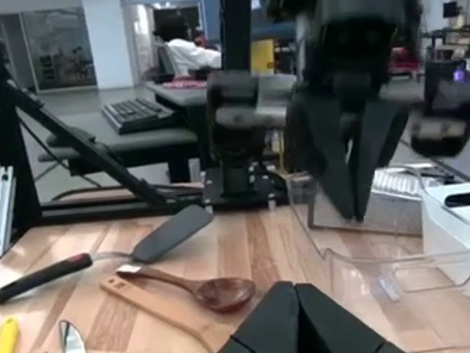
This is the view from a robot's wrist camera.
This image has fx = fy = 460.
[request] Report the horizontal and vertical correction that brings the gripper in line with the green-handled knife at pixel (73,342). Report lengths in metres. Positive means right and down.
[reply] -0.192, 0.216
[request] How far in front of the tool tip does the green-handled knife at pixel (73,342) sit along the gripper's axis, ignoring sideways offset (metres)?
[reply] 0.288
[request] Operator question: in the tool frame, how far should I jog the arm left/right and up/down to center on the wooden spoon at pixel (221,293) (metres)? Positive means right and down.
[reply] -0.046, 0.194
